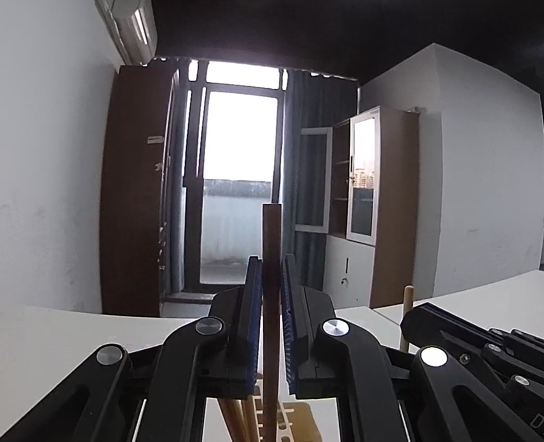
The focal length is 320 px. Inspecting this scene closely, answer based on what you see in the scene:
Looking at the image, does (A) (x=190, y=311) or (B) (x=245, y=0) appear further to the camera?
(A) (x=190, y=311)

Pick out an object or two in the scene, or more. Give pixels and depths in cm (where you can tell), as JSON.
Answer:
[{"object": "dark brown chopstick", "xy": [272, 231], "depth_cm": 12.2}, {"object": "white table", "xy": [5, 355]}, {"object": "balcony door", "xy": [236, 179], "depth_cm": 323.7}]

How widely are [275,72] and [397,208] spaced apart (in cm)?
200.0

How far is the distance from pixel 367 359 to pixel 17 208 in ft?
4.028

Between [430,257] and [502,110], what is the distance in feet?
4.888

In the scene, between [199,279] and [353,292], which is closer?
[353,292]

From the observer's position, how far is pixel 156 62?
2749mm

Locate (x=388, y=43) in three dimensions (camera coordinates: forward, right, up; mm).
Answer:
(2561, 1137, 1681)

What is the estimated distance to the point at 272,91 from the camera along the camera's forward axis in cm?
317.6

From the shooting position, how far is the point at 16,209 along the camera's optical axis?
0.862 metres

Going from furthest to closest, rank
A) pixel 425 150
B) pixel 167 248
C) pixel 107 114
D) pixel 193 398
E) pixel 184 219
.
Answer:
1. pixel 184 219
2. pixel 167 248
3. pixel 425 150
4. pixel 107 114
5. pixel 193 398

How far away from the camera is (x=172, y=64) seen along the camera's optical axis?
285.0 cm

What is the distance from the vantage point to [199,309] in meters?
2.755

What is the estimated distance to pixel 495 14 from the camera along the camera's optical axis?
5.580 ft

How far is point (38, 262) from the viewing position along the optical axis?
104.6cm

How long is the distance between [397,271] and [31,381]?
7.691 ft

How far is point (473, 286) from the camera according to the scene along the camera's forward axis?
218.0 cm

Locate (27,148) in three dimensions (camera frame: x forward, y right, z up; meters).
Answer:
(0.895, -0.907, 0.243)
